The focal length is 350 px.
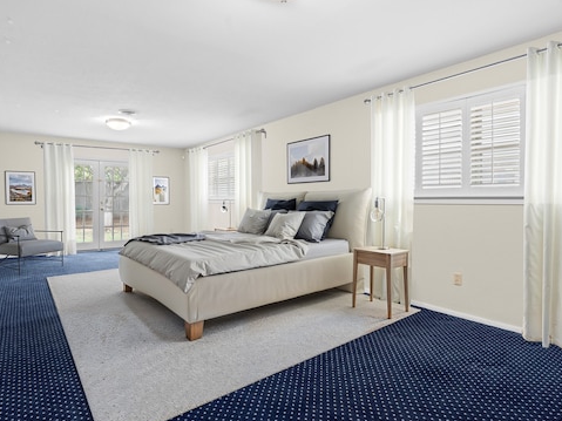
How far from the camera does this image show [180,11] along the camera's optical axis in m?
2.35

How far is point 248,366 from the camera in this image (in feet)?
7.57

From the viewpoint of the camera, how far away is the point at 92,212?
286 inches

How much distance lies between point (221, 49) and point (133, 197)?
213 inches

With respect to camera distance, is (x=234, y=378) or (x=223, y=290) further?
(x=223, y=290)

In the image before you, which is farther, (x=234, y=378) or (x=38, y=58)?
(x=38, y=58)

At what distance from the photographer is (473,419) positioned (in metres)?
1.83

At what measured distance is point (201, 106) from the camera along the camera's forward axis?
4696mm

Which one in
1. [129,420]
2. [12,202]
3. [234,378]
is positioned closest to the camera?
[129,420]

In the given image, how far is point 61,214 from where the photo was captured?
6605 millimetres

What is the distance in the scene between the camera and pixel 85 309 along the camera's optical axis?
11.0 ft

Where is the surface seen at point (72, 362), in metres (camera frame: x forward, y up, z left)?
(2.26, -1.03, 1.41)

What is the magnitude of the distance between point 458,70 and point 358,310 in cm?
249

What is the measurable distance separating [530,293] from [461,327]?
59 cm

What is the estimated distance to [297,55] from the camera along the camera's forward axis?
3149 millimetres

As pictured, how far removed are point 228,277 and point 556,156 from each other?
271cm

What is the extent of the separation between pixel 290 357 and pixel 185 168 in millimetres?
6631

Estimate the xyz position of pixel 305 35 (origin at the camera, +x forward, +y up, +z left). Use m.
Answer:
(2.77, 1.38, -0.18)

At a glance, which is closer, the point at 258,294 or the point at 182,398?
the point at 182,398

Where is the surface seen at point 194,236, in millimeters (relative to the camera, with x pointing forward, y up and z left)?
(4020, -302, 1026)

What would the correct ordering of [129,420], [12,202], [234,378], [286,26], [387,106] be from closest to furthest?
[129,420], [234,378], [286,26], [387,106], [12,202]

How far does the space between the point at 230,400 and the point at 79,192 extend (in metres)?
6.69

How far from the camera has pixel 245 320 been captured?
3.15m
